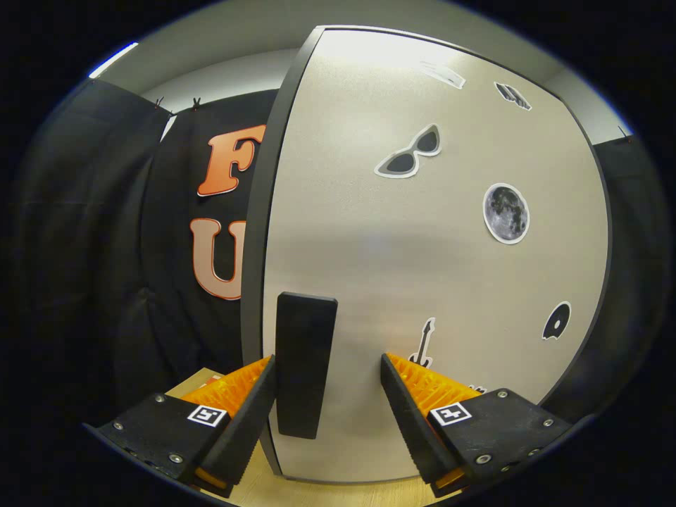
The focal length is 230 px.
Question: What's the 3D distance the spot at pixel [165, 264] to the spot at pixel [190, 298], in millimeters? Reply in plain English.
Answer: The estimated distance from the spot at pixel [190, 298] to the spot at pixel [165, 264] is 215 mm.

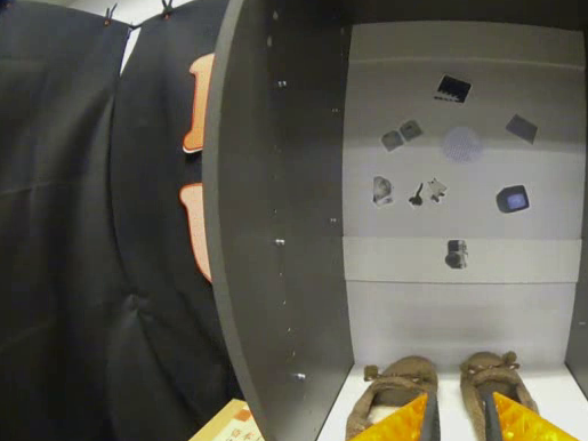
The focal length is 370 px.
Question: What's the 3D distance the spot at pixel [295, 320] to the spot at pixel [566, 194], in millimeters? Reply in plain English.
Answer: The estimated distance from the spot at pixel [566, 194] to the spot at pixel [295, 320] is 399 mm.

